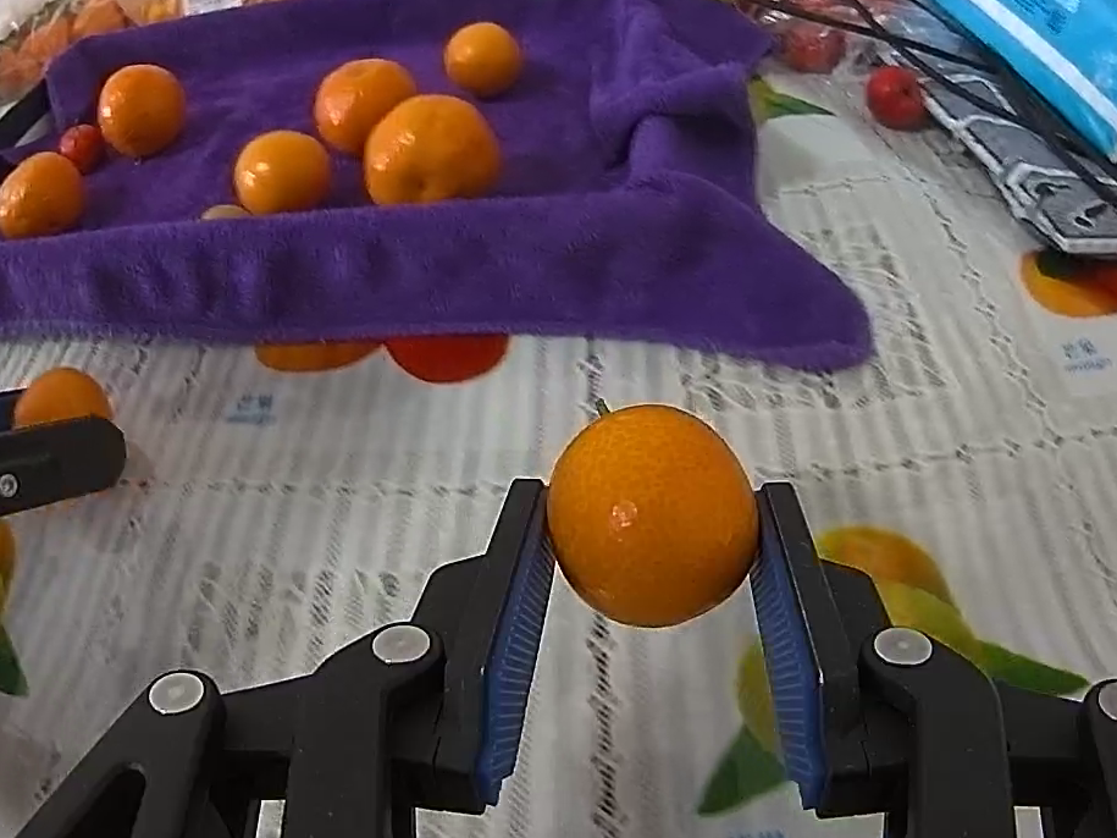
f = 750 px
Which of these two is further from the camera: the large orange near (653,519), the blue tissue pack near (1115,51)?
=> The blue tissue pack
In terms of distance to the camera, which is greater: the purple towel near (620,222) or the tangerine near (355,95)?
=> The tangerine
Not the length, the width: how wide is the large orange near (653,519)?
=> 3.0 centimetres
